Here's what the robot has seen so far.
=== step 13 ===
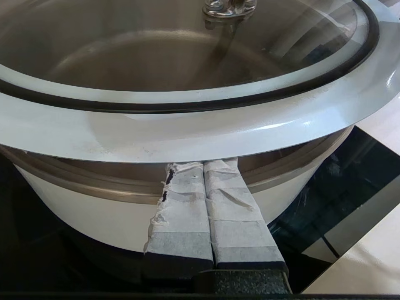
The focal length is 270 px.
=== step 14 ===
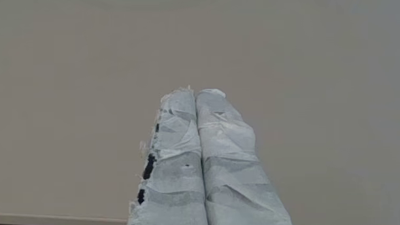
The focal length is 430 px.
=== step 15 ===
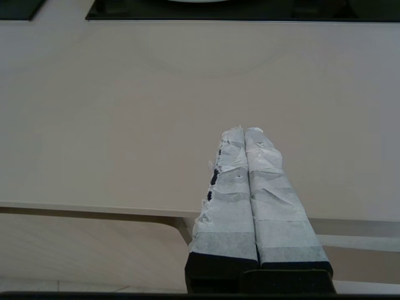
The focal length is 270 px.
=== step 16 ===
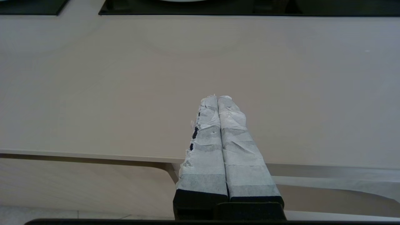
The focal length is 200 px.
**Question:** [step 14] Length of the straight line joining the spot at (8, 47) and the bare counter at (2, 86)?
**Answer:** About 3.8cm.

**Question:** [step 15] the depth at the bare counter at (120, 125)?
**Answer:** 30.8cm, roughly.

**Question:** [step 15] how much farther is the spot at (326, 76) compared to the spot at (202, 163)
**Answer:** About 5.5cm.

